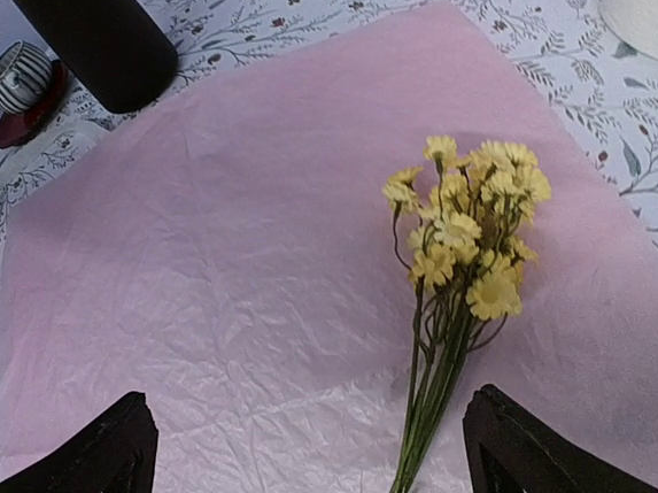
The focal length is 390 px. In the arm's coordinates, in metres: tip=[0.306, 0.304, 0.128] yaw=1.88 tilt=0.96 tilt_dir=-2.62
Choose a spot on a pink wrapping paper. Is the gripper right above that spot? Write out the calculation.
Pink wrapping paper: pixel (207, 268)
Going straight down, the gripper lands at: (373, 407)
Gap right in the picture ≈ -0.106 m
Gap up in the picture ≈ 0.094 m
Picture right, in the arm's axes = (cos(yaw), sin(yaw)) = (cos(1.88), sin(1.88)) = (-0.304, 0.953)
Picture up, in the arm's axes = (-sin(yaw), cos(yaw)) = (-0.953, -0.304)
Move = gap right · picture right + gap up · picture up = -0.106 · (-0.304, 0.953) + 0.094 · (-0.953, -0.304) = (-0.057, -0.130) m
New position = tip + move = (0.306, 0.304) + (-0.057, -0.130) = (0.249, 0.174) m
Length of the move = √((-0.057)² + (-0.130)²) = 0.142 m
Lined up (within 0.02 m)? 0.142 ≥ 0.02, so no
